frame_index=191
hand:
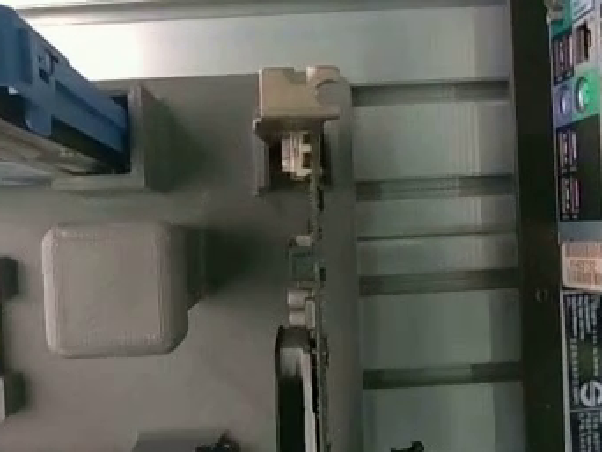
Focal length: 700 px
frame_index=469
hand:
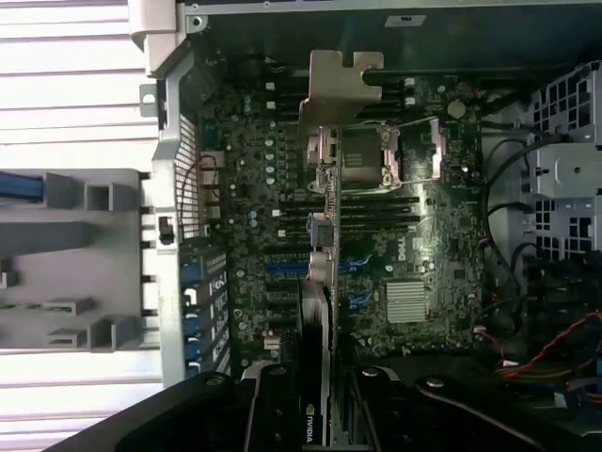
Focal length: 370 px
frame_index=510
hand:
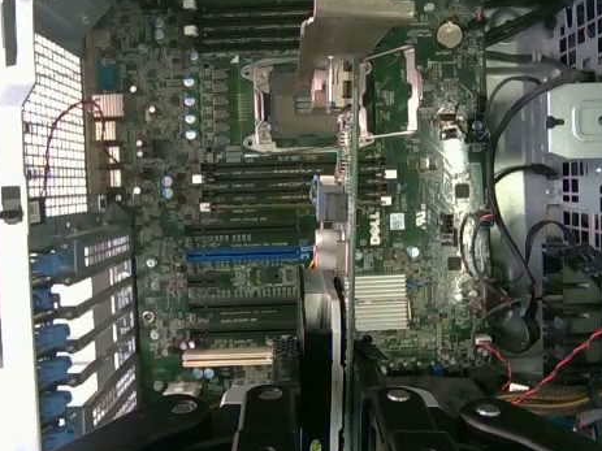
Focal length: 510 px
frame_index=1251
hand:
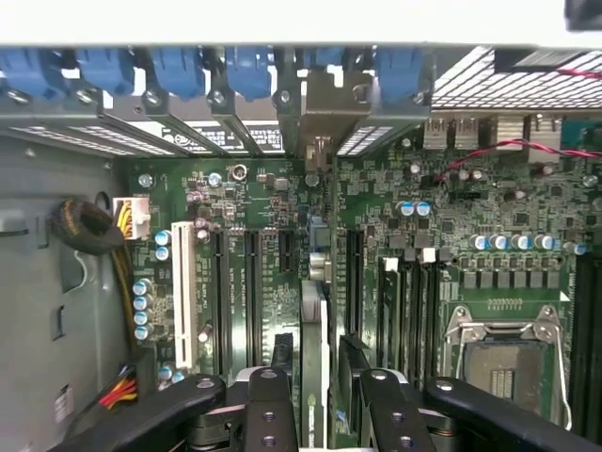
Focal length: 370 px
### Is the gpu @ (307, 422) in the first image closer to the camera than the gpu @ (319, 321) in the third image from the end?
no

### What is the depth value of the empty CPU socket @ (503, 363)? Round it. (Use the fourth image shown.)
about 23 cm

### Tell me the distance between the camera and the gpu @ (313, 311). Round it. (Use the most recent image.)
about 15 cm

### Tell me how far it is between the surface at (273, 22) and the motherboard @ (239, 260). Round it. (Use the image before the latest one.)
about 19 cm

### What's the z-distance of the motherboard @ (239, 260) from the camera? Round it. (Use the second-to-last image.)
about 41 cm

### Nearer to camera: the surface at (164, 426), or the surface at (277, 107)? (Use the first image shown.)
the surface at (277, 107)

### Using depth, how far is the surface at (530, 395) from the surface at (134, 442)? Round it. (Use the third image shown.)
about 32 cm

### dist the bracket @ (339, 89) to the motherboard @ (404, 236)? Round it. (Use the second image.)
about 31 cm

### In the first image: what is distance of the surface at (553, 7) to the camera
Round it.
about 27 cm

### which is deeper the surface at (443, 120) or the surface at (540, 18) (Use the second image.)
the surface at (443, 120)

